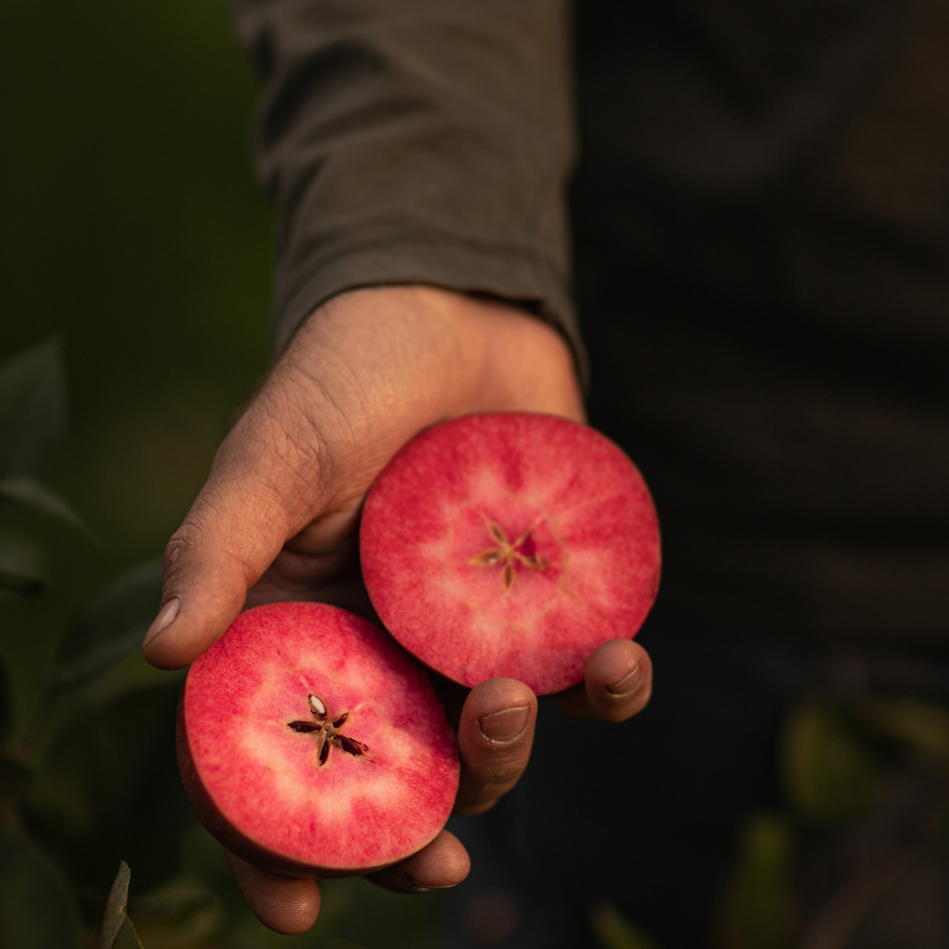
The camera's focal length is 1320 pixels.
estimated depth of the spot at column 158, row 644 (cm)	25.3
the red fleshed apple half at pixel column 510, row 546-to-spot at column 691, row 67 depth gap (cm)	9.8
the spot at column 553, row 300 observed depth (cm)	35.8
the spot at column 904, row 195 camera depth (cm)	40.6
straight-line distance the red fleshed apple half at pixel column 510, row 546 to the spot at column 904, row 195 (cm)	17.8
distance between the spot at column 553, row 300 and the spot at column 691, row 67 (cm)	12.1
